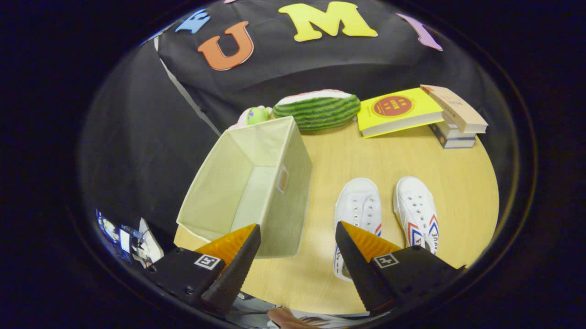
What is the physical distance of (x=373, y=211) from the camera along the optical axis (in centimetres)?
20.4

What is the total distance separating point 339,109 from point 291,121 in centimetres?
21.3

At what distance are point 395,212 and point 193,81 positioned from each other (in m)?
1.149

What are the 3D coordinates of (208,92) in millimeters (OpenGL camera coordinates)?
(-540, 512, -656)

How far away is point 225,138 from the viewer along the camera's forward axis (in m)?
0.329

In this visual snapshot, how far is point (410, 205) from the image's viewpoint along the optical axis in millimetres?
201

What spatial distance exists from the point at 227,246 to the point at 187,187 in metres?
0.883

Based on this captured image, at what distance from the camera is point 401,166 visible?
12.22 inches

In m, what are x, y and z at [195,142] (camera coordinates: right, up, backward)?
(-0.649, 0.171, -0.762)

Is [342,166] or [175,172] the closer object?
[342,166]

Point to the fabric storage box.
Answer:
(249, 187)

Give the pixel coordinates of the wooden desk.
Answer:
(458, 183)

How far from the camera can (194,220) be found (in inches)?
8.56

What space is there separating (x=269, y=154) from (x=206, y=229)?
264mm

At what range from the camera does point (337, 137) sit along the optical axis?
456mm

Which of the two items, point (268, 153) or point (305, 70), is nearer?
point (268, 153)

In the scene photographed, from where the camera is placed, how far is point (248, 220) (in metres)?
0.326

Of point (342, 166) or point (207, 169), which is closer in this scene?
point (207, 169)

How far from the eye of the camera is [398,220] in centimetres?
22.2

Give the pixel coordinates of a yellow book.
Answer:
(395, 112)

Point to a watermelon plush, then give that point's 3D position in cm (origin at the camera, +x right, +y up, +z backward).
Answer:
(318, 109), at (6.1, 18.7, -39.2)
